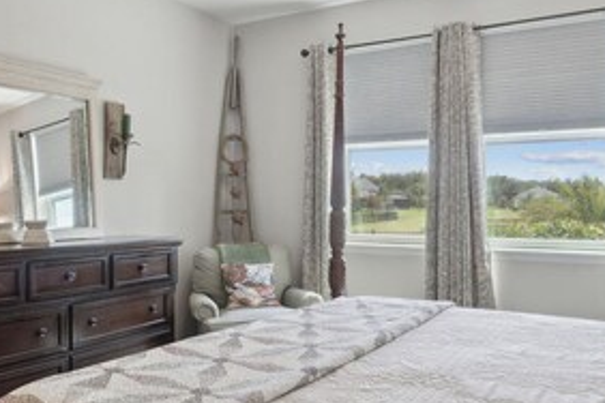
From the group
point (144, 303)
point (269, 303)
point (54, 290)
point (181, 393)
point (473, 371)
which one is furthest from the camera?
point (269, 303)

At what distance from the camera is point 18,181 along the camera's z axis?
3237 millimetres

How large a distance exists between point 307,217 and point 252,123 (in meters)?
0.95

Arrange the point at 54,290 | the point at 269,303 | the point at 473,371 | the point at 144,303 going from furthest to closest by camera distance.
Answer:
the point at 269,303 → the point at 144,303 → the point at 54,290 → the point at 473,371

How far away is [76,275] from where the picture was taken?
296 centimetres

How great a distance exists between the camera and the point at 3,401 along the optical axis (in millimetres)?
1271

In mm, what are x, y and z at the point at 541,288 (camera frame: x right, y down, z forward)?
(1516, 555, 3643)

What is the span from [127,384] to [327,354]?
0.56 m

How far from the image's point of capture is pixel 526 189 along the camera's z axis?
150 inches

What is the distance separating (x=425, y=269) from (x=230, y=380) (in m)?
2.64

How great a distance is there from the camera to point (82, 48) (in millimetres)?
3637

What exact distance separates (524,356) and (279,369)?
0.75 m

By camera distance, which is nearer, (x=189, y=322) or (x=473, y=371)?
(x=473, y=371)

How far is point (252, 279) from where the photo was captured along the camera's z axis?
13.3ft

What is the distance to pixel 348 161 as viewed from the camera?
4.46m

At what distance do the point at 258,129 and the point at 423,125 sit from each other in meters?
1.35

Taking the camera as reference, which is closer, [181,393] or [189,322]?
[181,393]

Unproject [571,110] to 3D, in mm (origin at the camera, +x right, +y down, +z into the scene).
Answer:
(1664, -556, 3590)

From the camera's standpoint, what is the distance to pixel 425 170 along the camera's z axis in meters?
4.12

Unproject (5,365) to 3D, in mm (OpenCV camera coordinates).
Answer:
(-1324, 739, 2622)

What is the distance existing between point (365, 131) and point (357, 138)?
0.09 m

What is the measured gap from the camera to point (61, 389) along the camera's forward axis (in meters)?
1.32

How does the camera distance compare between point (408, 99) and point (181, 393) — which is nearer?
point (181, 393)
